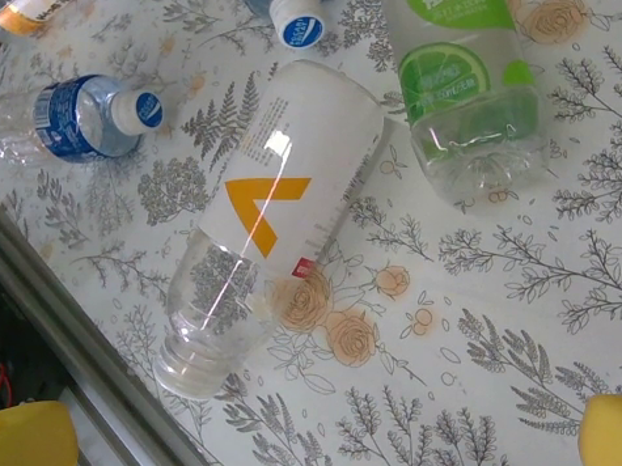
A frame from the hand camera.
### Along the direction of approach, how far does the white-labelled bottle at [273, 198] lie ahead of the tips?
16.1cm

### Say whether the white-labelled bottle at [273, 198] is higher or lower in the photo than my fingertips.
higher

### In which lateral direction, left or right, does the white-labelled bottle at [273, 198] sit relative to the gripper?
left

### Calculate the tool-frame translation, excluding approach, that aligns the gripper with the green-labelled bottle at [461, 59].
right: 6.1cm and up: 4.5cm

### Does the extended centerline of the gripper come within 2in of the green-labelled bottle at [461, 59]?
no

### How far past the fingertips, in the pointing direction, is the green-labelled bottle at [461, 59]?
16.4cm

